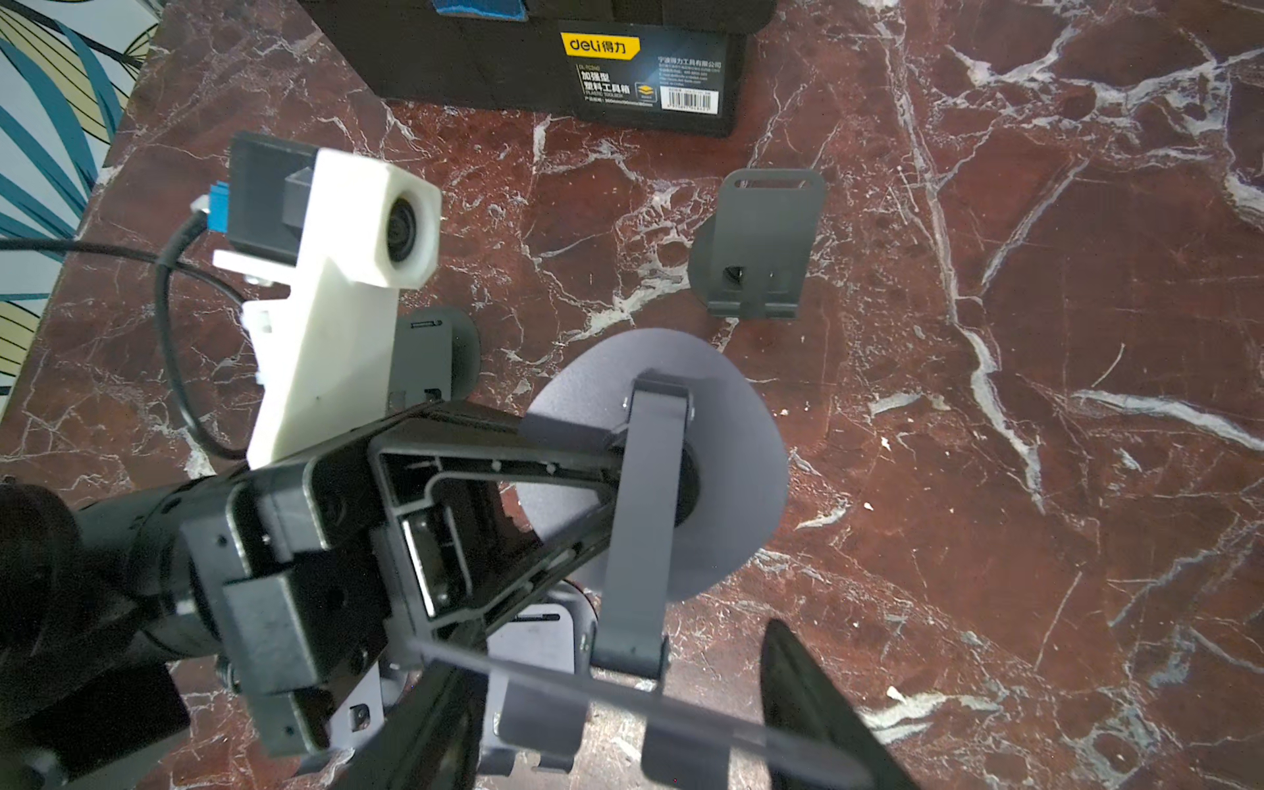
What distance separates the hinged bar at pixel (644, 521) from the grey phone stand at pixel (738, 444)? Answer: 4.1 centimeters
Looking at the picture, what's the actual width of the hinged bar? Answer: 1.5 centimeters
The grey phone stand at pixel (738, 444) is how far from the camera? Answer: 13.7 centimeters
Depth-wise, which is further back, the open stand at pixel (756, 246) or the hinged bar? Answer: The open stand
